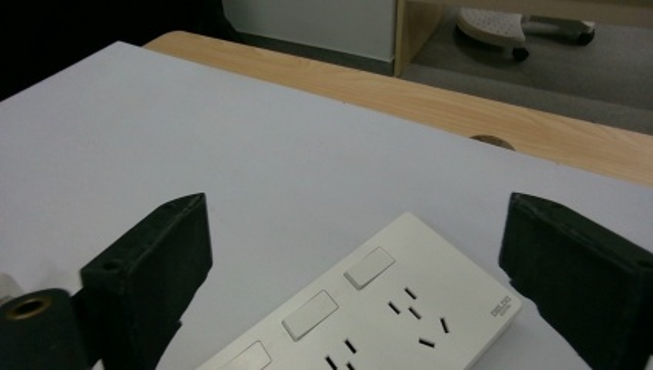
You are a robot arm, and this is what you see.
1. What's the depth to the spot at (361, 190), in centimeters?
Its depth is about 27.2 cm.
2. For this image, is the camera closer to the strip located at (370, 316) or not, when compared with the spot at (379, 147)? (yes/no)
Yes.
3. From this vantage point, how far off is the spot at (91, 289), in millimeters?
Approximately 59 mm.
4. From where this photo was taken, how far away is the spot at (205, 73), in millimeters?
That's 426 mm.
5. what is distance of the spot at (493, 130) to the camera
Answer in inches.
The camera is 13.2 in from the spot at (493, 130).
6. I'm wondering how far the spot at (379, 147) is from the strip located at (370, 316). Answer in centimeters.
Straight line: 16.5 cm.
